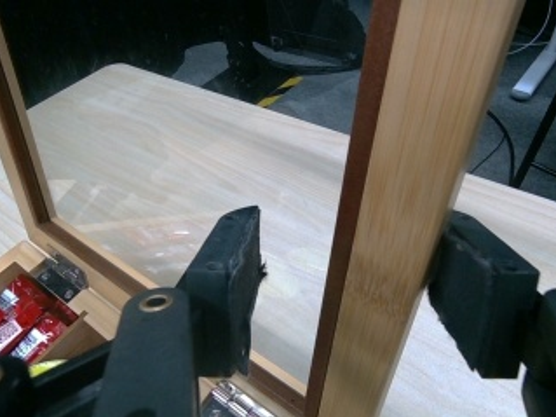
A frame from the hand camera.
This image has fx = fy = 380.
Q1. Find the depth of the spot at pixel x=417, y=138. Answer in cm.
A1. Approximately 7.0cm.

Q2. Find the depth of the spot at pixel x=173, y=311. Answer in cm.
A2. Approximately 6.5cm.

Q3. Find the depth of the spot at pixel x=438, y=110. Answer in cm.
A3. Approximately 6.6cm.

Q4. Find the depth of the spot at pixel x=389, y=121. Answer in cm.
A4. Approximately 7.0cm.

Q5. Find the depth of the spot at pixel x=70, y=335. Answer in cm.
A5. Approximately 19.6cm.

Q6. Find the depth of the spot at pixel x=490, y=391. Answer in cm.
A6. Approximately 20.9cm.

